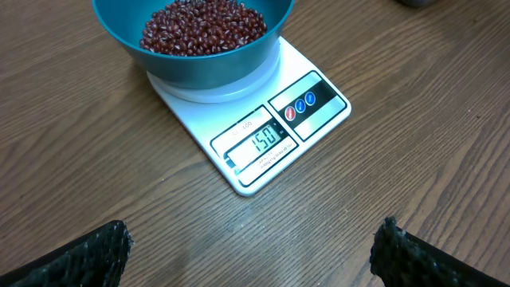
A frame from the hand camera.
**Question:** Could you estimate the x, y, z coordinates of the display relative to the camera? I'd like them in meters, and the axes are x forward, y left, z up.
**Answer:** (0.249, -0.010, 0.006)

